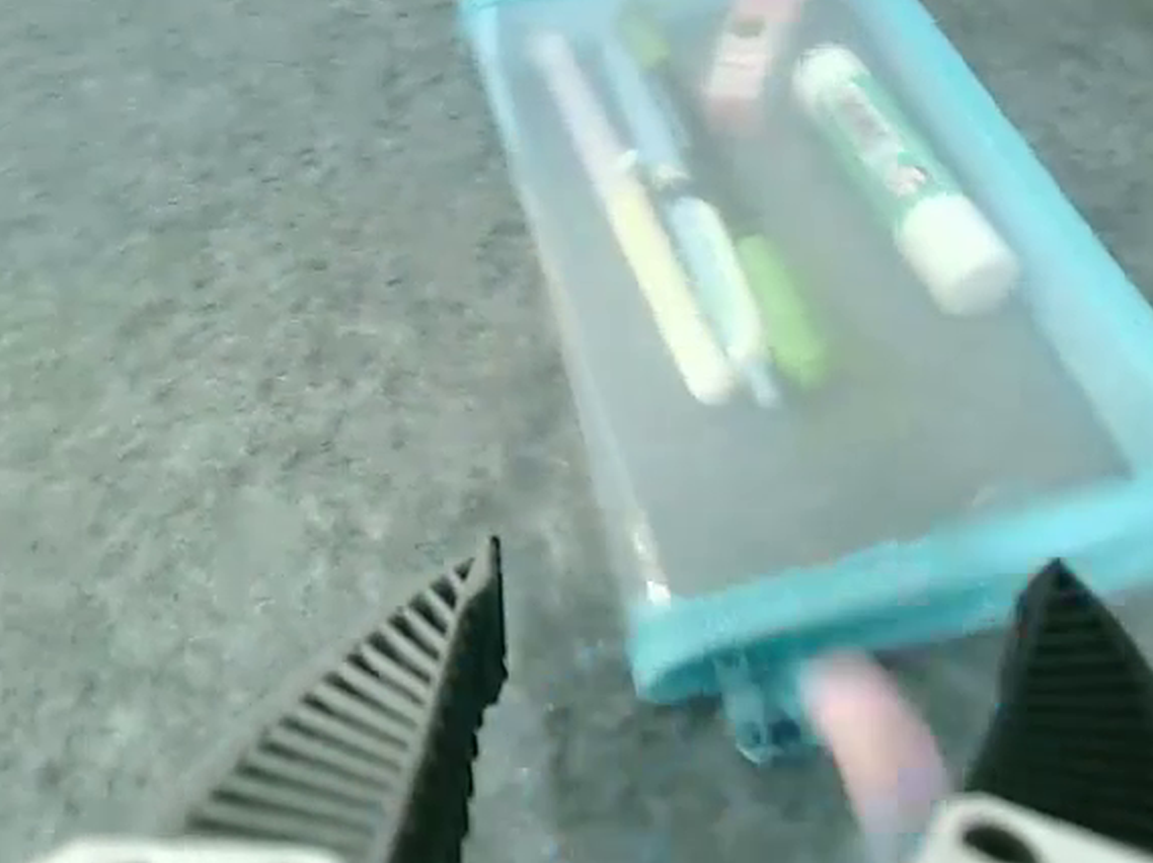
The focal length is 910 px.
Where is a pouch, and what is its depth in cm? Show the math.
Pixel: (870, 452)
Opposite edges: (572, 386), (1103, 249)
Apparent size = sqrt((1103 - 572)^2 + (386 - 249)^2) = 548 px
Actual size: about 11.7 cm
Distance from the camera = focal length * actual size / apparent size = 910 * 11.7 / 548 = 19.4 cm
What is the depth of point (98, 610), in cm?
20.4
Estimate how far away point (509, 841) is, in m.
0.17
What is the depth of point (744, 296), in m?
0.21
